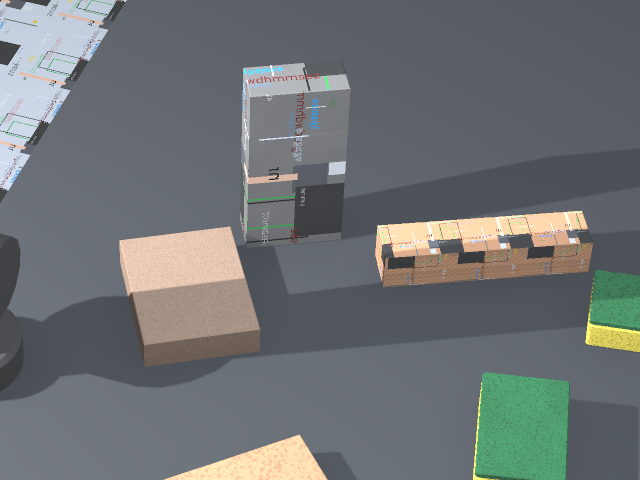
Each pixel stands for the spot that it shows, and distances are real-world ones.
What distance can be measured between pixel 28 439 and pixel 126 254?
20.4cm

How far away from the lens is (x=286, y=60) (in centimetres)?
218.3

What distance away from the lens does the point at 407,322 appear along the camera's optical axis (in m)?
1.930

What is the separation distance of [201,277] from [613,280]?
1.163 feet

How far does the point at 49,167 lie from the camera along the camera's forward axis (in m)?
2.056

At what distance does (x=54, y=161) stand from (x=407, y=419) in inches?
17.36

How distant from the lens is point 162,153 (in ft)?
6.812

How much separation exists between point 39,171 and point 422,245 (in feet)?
1.206

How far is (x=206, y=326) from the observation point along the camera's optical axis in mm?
1877

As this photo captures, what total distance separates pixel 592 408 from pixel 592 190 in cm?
27.2

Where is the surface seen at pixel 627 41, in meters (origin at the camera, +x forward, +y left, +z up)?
(2.226, -0.305, 0.197)

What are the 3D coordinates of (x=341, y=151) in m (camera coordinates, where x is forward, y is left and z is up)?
(1.928, -0.018, 0.076)

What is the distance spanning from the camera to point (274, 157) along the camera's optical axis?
191.9 cm

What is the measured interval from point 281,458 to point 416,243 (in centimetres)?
26.5

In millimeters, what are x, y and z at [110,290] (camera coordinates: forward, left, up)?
(1943, 182, -44)

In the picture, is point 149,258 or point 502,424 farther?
point 149,258

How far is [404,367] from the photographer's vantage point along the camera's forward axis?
1.891m

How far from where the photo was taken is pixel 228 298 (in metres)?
1.902

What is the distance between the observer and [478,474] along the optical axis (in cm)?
176.1
